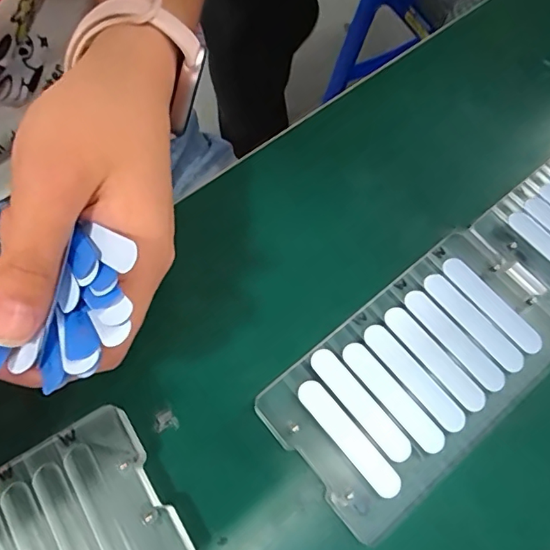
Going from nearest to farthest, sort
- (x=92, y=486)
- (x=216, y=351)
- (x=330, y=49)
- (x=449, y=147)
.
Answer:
(x=92, y=486) → (x=216, y=351) → (x=449, y=147) → (x=330, y=49)

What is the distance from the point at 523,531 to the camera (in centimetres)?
18.6

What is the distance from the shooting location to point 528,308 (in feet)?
0.696

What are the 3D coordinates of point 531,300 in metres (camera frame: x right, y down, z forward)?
(0.109, 0.011, 0.212)

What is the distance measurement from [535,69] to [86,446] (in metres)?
0.297

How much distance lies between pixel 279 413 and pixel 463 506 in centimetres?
7.7

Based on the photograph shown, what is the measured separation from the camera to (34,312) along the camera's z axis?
0.512ft

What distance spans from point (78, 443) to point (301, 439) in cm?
8.2

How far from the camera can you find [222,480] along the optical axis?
19.3 cm

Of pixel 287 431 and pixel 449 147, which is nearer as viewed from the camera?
pixel 287 431

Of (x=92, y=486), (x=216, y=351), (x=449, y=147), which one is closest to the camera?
(x=92, y=486)

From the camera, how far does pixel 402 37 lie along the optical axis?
79.9 cm

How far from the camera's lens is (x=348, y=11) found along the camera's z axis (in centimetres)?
90.2

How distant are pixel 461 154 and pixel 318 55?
799 millimetres

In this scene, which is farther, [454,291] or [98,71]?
[454,291]

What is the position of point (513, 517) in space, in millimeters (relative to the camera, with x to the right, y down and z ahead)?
(90, 91, 189)

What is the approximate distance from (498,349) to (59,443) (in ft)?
0.572

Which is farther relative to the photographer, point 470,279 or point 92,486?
point 470,279

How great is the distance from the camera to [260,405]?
0.652 feet

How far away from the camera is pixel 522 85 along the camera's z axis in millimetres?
282

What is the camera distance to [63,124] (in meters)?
0.165

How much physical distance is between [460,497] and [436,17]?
682mm

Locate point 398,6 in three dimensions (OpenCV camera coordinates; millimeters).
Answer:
(193, -420, 784)
